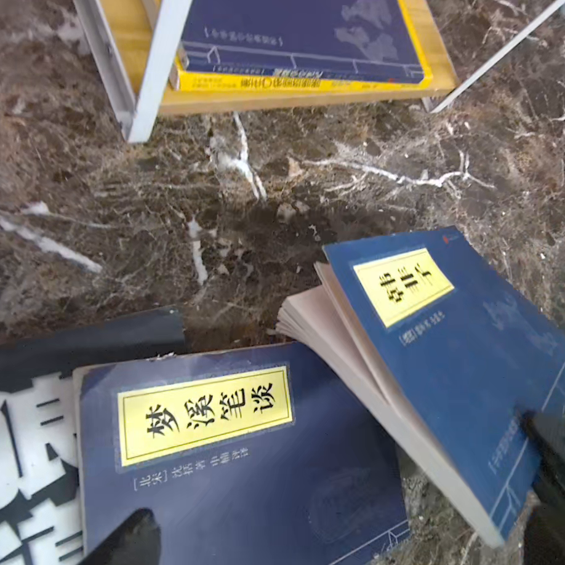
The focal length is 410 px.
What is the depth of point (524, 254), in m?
0.442
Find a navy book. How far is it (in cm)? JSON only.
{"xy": [237, 441], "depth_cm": 22.0}
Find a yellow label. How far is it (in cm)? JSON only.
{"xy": [176, 418], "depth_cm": 20.2}
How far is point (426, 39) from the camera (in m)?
0.373
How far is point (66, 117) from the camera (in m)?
0.238
